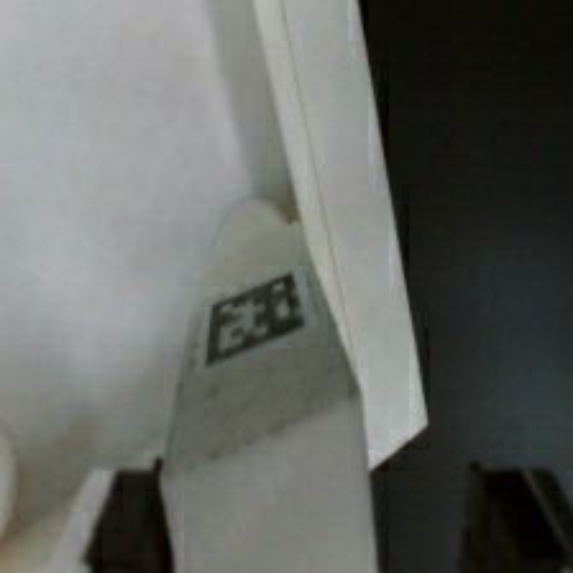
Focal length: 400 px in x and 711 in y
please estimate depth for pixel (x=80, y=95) Approx. 0.134 metres
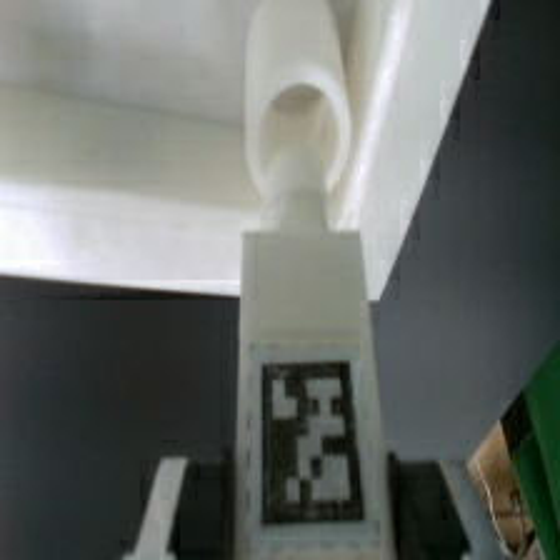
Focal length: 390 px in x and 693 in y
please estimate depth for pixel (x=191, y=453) Approx. 0.268 metres
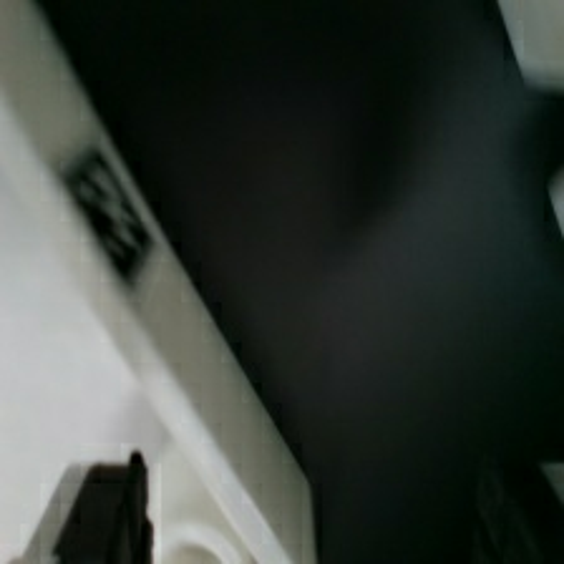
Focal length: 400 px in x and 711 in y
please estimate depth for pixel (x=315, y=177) Approx. 0.116 metres
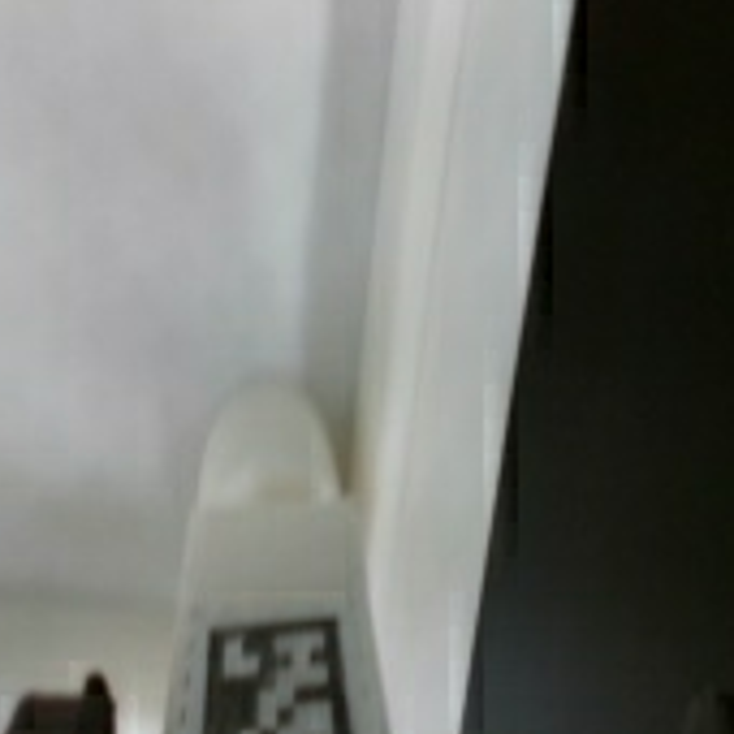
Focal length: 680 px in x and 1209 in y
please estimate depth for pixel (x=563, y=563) Approx. 0.187 metres
